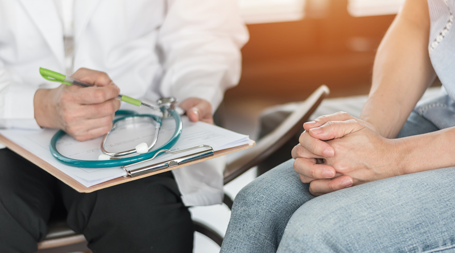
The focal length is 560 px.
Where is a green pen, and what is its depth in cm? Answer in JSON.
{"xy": [74, 81], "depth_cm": 66.4}
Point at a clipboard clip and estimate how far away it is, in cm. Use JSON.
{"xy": [170, 161], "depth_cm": 58.8}
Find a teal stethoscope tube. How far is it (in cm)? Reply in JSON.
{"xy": [118, 160], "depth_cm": 58.7}
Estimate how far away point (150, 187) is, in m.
0.71
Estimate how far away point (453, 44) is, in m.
0.65
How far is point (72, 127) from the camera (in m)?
0.67
